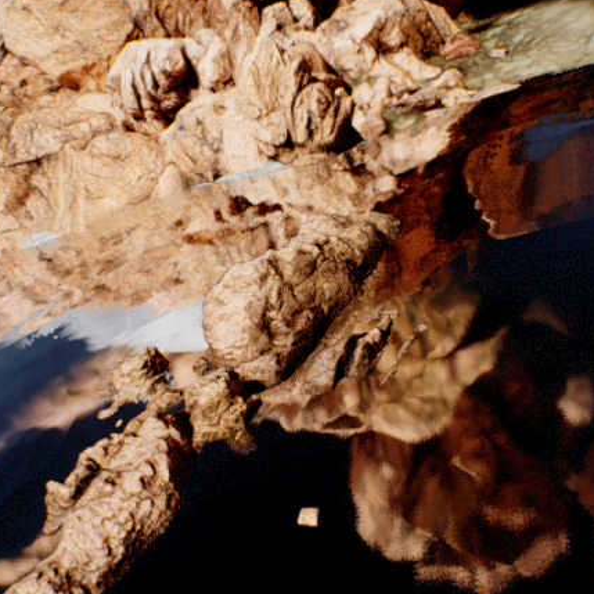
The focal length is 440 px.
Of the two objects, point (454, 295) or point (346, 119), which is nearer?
point (454, 295)

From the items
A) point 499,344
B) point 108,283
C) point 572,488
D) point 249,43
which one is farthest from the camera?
point 249,43

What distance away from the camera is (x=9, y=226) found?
156 ft

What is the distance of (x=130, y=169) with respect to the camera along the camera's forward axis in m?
45.1

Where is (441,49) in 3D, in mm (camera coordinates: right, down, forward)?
(11807, -20426, 35850)

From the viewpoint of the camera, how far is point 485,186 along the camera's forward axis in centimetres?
1756

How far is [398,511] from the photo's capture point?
25.6ft

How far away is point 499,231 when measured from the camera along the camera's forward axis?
46.8 feet

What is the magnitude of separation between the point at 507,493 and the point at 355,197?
1655 centimetres

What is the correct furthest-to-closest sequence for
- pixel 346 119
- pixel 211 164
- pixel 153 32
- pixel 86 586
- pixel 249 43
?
pixel 153 32, pixel 211 164, pixel 249 43, pixel 346 119, pixel 86 586

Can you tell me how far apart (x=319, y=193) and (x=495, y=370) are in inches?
666

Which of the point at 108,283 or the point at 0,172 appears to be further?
the point at 0,172

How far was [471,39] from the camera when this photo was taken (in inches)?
1380

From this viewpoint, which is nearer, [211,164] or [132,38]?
[211,164]

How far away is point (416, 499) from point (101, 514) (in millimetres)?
6251

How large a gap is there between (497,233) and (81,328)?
17873 millimetres

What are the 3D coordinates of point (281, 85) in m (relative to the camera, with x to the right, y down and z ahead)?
(-1.06, -14.48, 29.43)

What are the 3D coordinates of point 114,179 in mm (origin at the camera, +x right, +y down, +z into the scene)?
(-19007, -12257, 44651)

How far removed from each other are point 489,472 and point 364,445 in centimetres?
232

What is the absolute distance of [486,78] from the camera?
31735 millimetres

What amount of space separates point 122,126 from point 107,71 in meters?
7.25

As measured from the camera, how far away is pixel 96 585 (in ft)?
27.5

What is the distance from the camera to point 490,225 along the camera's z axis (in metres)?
14.8
